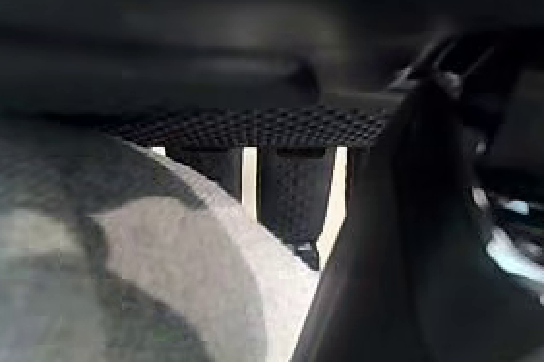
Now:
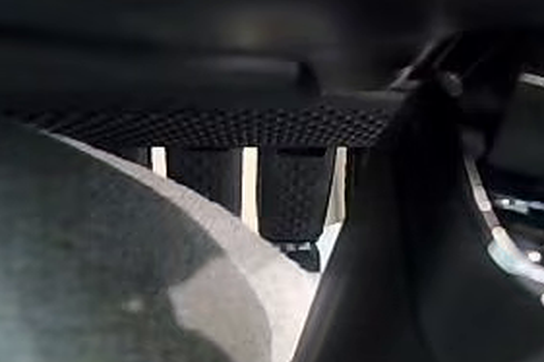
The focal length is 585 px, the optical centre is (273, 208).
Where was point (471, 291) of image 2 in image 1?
on the gripper
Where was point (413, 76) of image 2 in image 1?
on the gripper
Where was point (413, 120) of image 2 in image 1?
on the gripper
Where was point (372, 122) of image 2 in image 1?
on the gripper
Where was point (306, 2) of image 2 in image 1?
on the gripper
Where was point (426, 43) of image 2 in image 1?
on the gripper
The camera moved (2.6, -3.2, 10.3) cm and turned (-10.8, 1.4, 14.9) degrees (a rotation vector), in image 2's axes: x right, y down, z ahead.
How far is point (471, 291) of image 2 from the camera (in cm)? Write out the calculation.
Same point in image 1: it moves with the camera, so can't triangulate
Depth by eye ≈ 6.4 cm
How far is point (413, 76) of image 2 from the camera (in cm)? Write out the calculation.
Same point in image 1: it moves with the camera, so can't triangulate
Depth by eye ≈ 7.3 cm
